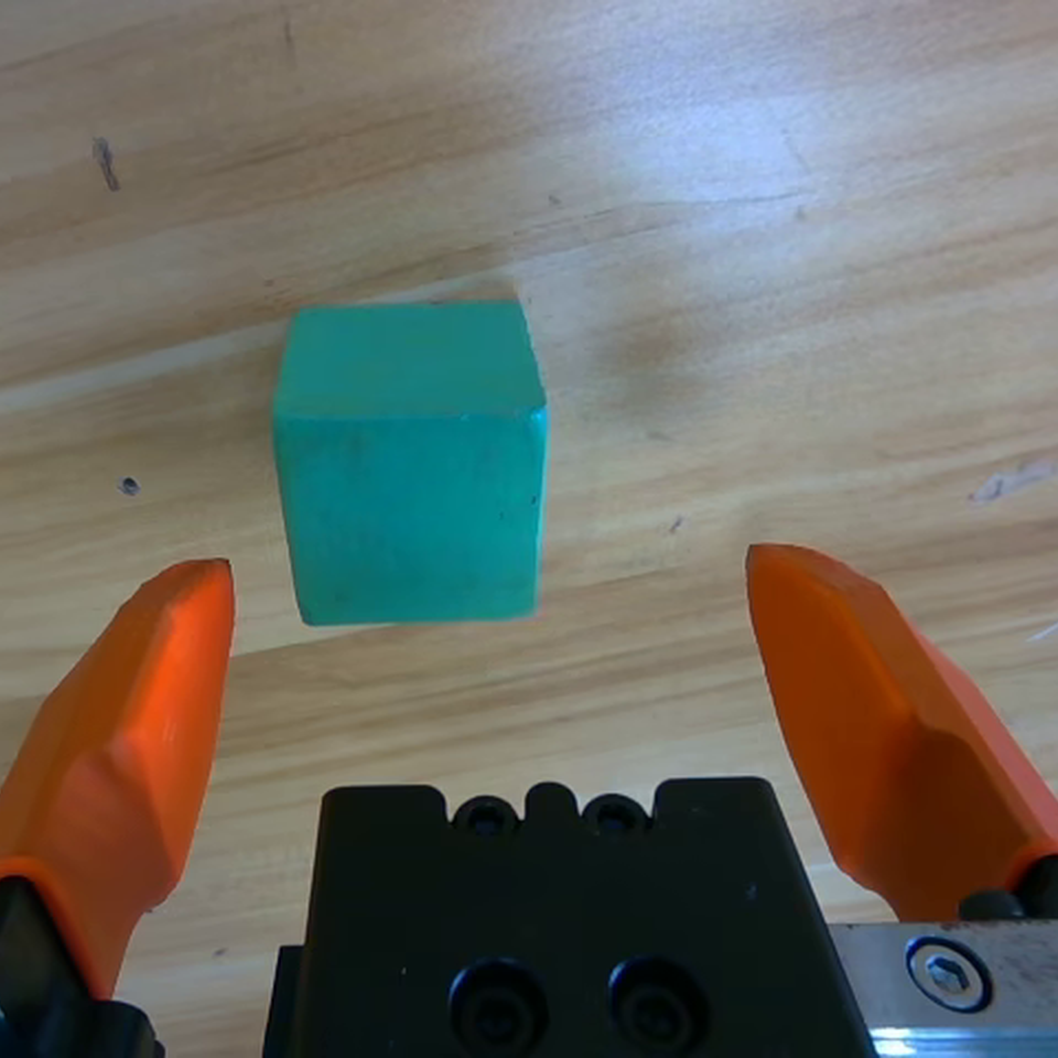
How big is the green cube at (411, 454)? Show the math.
Real size ≈ 5.5 cm
Edge pixels: (406, 306), (417, 623)
Size in the image = √((417 - 406)² + (623 - 306)²) = 317 px
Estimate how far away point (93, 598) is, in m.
0.195
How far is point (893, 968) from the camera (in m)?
0.066
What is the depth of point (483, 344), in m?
0.140
